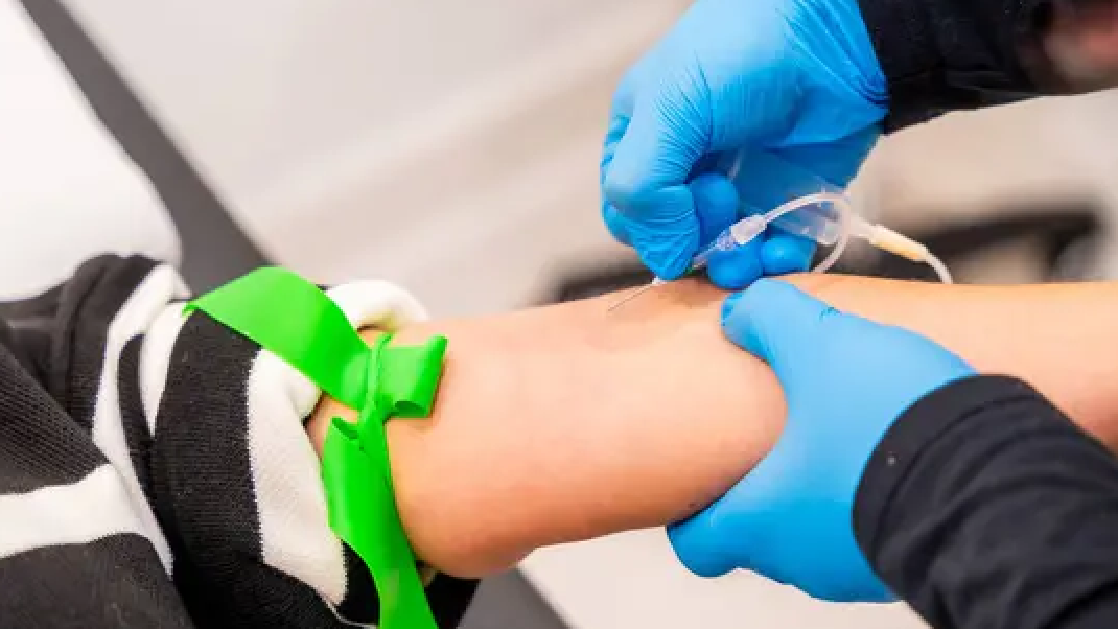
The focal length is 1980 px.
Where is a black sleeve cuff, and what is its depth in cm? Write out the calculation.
Location: (920, 439)
Opposite edges: (855, 510), (1010, 377)
Size in the image = sqrt((1010 - 855)**2 + (510 - 377)**2) = 204 px
Physical size ~ 6.7 cm
Depth = focal length * physical size / size in the image = 1980 * 6.7 / 204 = 65.0 cm
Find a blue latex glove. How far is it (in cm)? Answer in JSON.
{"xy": [740, 101], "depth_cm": 78.6}
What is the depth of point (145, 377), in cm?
75.1
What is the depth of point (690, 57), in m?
0.791
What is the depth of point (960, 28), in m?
0.791
